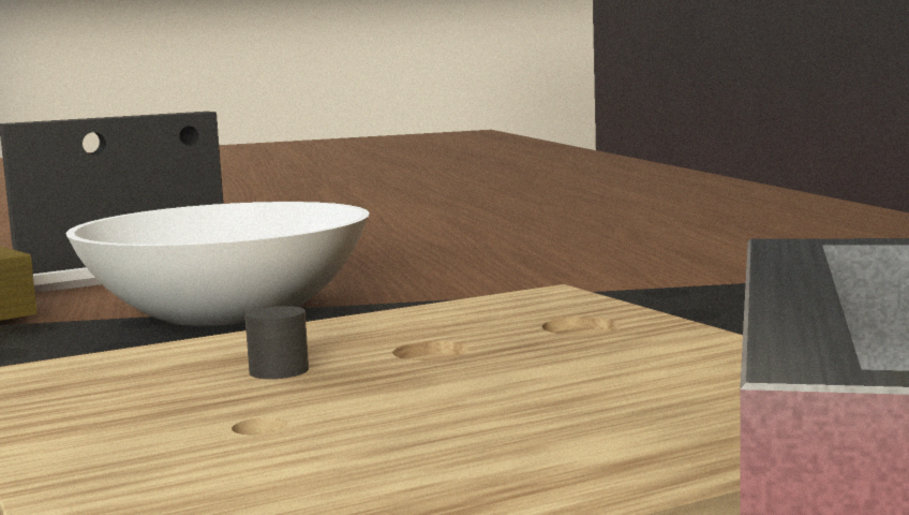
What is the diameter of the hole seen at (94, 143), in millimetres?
12 mm
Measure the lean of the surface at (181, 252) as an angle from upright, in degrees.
22 deg
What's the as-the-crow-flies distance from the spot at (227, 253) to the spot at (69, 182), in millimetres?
226 mm
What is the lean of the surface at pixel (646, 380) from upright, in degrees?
90 deg
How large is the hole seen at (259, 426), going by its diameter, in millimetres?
14 mm
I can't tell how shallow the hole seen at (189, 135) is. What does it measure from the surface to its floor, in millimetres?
10 mm
